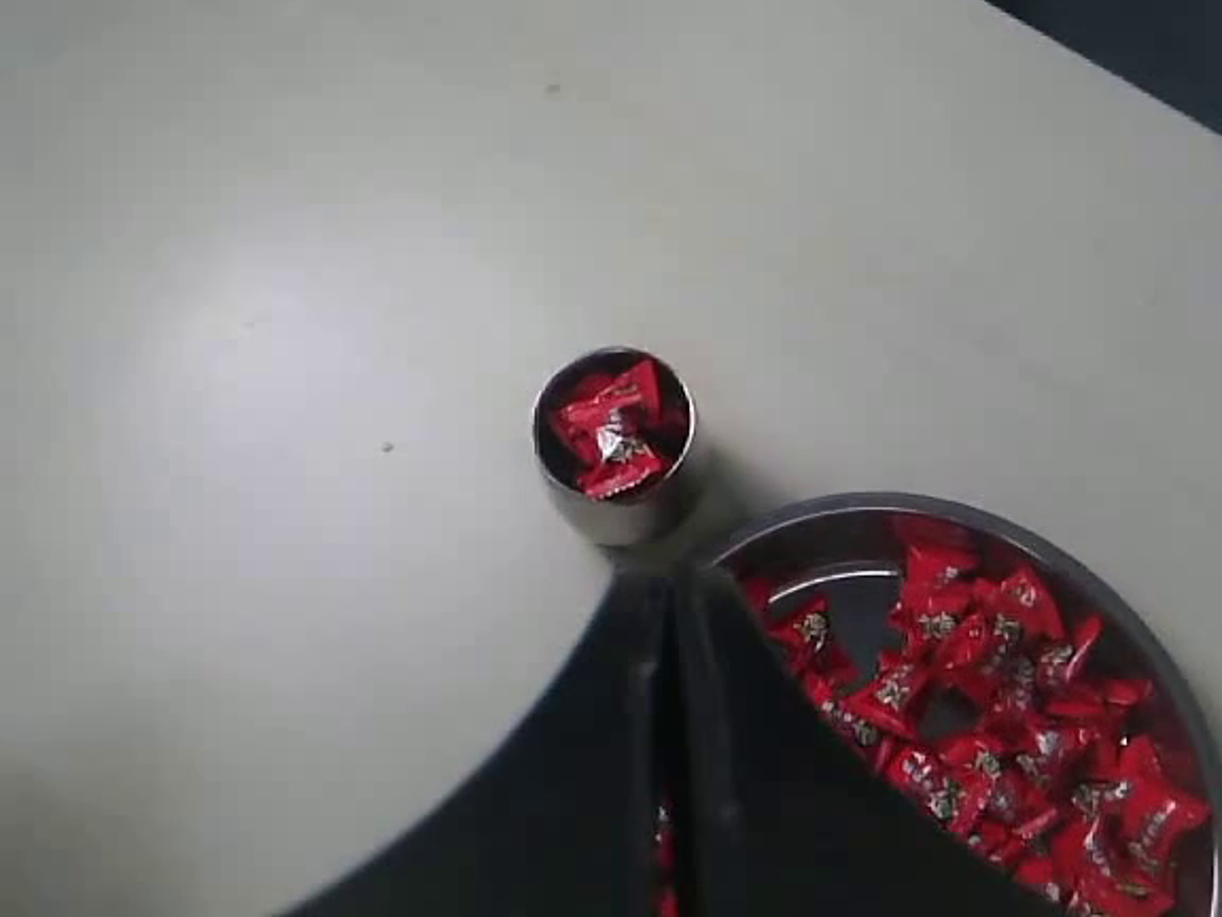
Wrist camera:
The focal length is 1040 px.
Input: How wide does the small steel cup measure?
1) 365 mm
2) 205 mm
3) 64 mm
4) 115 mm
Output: 3
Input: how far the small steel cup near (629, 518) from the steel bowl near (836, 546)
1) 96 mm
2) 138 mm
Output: 1
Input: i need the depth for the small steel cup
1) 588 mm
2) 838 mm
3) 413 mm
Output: 3
